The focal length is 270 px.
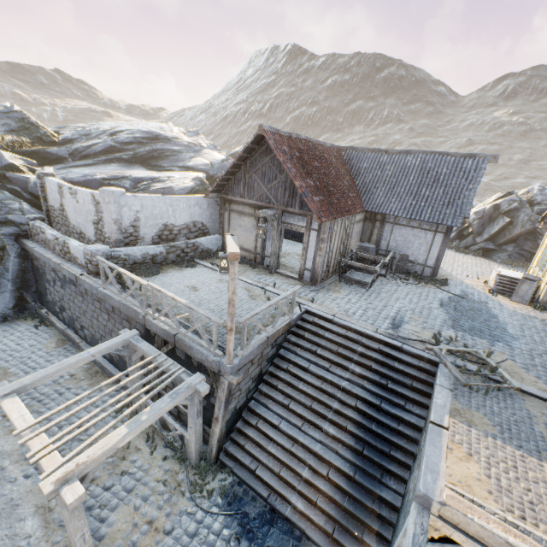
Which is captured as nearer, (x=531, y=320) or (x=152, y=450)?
(x=152, y=450)

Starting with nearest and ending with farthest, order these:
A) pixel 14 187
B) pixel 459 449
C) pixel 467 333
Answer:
pixel 459 449 < pixel 467 333 < pixel 14 187

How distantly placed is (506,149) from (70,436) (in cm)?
8763

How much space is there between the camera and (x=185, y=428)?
27.3ft

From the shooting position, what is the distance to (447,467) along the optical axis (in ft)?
16.5

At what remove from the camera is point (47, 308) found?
1328 centimetres

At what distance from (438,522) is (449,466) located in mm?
950

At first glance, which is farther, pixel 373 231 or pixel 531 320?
pixel 373 231

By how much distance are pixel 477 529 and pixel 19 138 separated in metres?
29.0

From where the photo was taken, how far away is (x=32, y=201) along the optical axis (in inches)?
591

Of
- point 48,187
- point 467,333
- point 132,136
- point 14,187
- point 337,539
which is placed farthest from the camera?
point 132,136

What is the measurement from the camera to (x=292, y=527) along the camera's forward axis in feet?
21.7

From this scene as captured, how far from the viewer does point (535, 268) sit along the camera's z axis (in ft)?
46.1

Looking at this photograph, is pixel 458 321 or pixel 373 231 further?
pixel 373 231

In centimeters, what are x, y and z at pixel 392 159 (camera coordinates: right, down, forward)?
(641, -614, 1471)

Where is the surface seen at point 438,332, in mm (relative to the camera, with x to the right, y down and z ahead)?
(5518, 1982, 9125)

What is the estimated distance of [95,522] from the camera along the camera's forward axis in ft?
20.8

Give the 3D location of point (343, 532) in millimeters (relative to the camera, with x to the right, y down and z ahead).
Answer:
(1619, 6008, 6355)

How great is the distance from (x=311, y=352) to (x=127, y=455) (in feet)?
20.1

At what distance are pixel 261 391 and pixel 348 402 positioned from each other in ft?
8.81

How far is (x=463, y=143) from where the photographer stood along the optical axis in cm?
6762

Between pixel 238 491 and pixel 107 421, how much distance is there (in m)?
4.71

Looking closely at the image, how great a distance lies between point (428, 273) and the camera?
14094 millimetres
